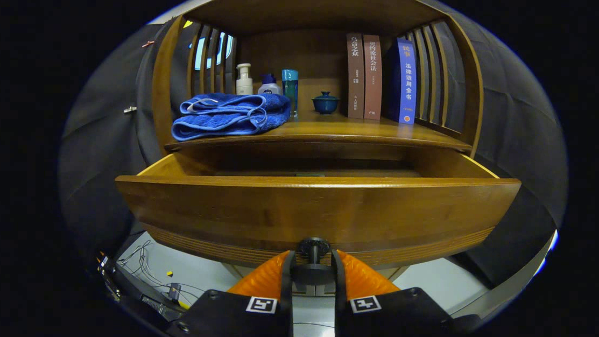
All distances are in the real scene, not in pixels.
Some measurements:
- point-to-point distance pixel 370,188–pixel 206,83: 43.9 cm
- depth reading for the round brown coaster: Not in the image
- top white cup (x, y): No top white cup visible
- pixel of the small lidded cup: 325,103
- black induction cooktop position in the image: No black induction cooktop visible
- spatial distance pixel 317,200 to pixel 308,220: 2.2 cm
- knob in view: Yes
